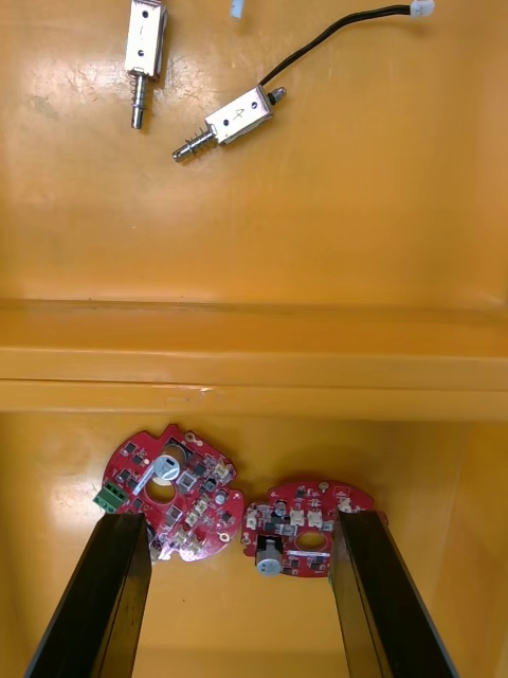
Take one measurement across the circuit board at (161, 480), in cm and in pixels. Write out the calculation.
Real size ≈ 9.1 cm
Edges: (124, 442), (225, 544)
Size in pixels = √((225 - 124)² + (544 - 442)²) = 144 px
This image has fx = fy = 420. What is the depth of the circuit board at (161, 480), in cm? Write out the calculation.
Distance from the camera = focal length · real size / size in pixels = 420 · 9.1 / 144 = 26.5 cm
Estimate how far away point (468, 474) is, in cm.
25.0
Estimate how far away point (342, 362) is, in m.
0.173
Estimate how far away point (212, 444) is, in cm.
25.6
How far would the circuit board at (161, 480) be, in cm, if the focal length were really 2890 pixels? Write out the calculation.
Distance from the camera = focal length · real size / size in pixels = 2890 · 9.1 / 144 = 182.6 cm
